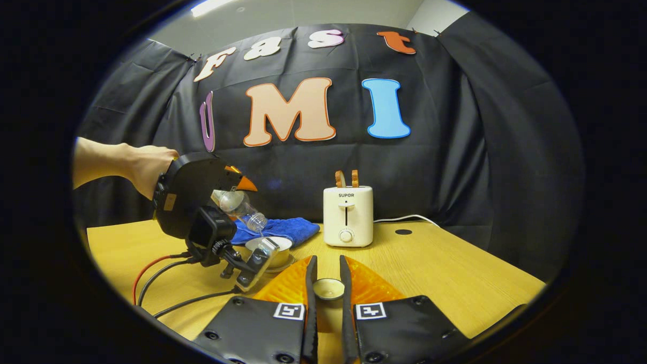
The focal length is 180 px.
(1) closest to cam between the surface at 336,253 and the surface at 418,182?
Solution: The surface at 336,253.
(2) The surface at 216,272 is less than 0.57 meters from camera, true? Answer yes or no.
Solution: Yes.
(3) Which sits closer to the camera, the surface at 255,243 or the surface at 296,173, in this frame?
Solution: the surface at 255,243
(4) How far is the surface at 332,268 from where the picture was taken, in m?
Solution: Looks like 0.306 meters.
